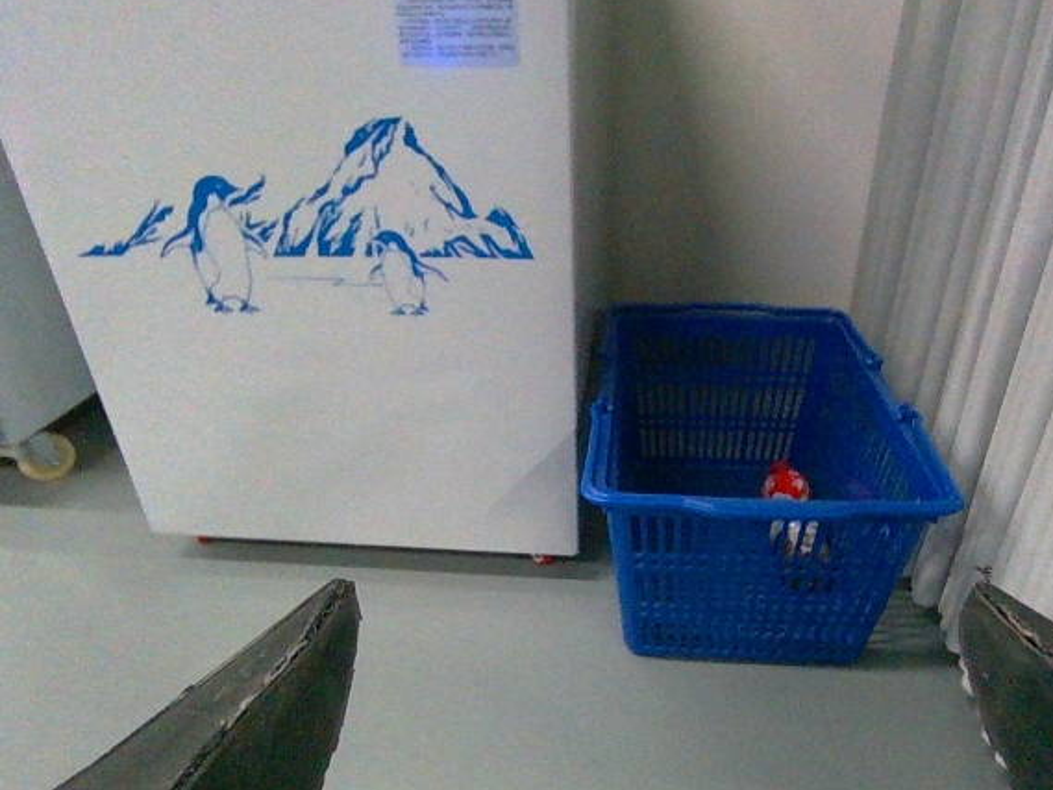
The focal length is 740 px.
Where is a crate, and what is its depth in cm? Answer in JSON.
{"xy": [768, 565], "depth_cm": 72.4}
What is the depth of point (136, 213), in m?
0.685
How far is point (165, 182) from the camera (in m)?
0.668
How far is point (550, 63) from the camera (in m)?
0.607
